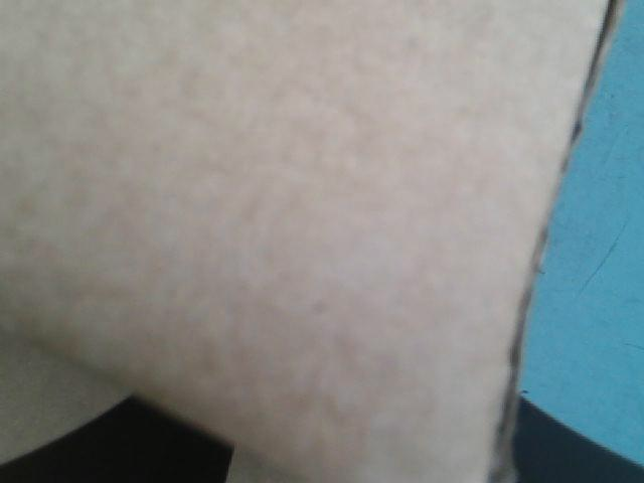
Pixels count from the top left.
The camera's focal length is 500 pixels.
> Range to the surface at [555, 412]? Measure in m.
It's roughly 0.223 meters from the lens.
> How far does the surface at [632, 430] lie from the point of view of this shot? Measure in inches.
About 8.6 inches from the camera.
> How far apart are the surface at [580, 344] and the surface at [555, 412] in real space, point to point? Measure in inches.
The distance is about 1.3 inches.
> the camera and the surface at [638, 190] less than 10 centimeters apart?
no
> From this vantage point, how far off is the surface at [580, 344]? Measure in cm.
The depth is 22.9 centimeters.
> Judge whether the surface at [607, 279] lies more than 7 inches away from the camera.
yes
